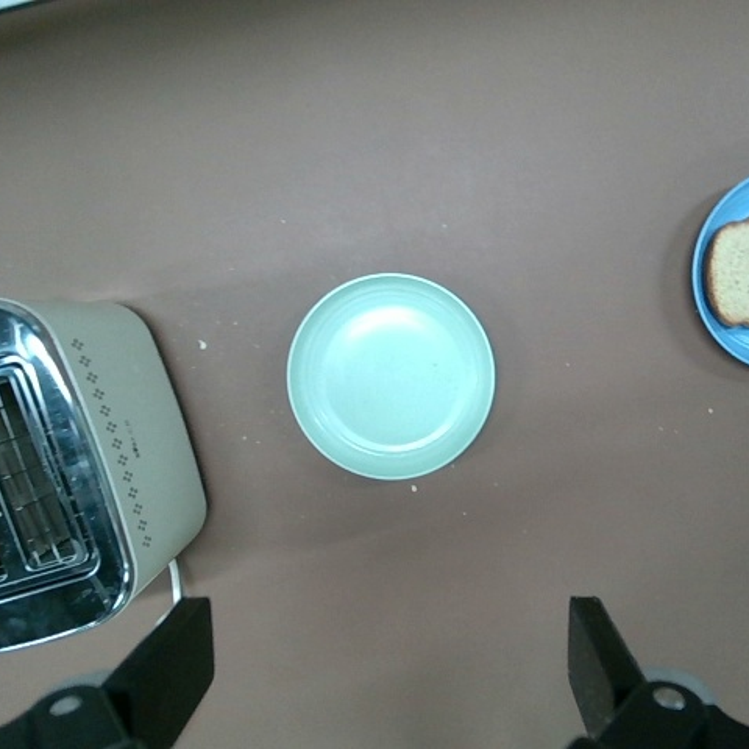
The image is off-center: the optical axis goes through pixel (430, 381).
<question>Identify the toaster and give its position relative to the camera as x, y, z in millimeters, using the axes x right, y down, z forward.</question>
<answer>(-236, 60, 498)</answer>
